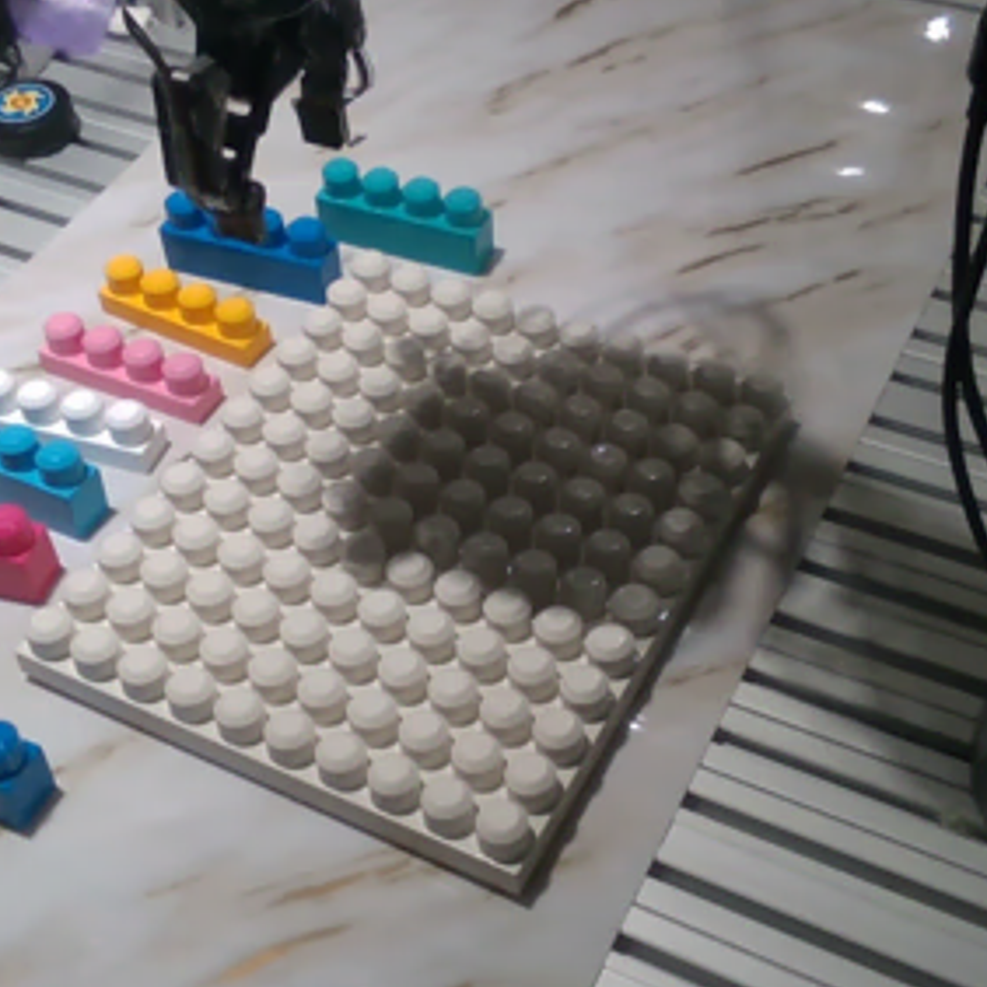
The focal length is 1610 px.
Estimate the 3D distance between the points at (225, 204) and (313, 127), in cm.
10.1
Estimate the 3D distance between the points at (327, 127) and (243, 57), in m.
0.114
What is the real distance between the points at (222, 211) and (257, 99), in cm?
5.9
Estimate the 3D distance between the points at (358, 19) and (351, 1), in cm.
1.3
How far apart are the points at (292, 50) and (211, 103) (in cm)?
7.0
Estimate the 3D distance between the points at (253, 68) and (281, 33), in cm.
2.6
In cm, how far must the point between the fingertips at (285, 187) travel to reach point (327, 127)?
4.4
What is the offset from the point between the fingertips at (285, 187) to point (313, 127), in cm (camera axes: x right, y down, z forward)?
1.2, -3.6, 2.3
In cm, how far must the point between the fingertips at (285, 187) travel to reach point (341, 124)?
4.7
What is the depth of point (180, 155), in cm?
74.9
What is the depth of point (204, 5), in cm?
71.6
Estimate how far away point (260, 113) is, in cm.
75.5
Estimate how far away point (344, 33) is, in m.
0.822
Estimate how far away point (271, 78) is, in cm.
75.2
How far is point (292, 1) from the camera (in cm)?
71.9
